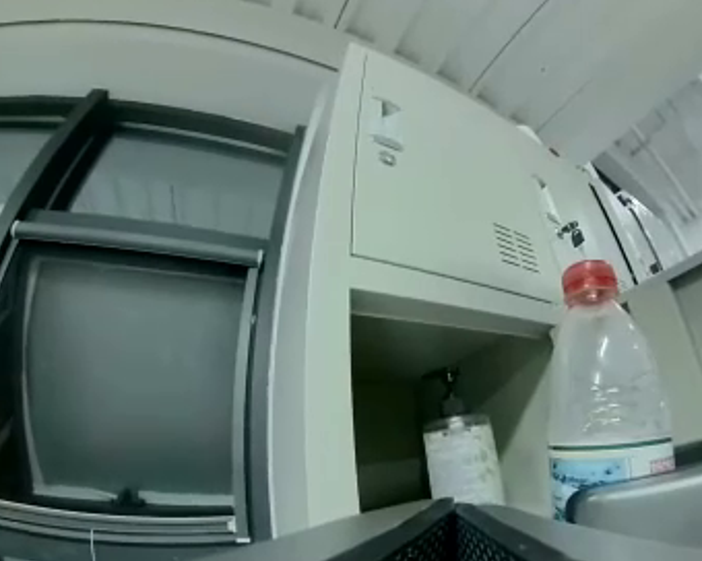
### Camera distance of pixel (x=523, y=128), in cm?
64.0 cm.

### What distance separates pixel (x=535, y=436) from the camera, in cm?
30.5 cm.

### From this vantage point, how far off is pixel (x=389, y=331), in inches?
12.4 in.

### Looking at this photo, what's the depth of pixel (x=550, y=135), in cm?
148.1 cm.

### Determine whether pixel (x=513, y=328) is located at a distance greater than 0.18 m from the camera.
Yes.

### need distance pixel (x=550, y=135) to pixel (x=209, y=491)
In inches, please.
86.9 in.

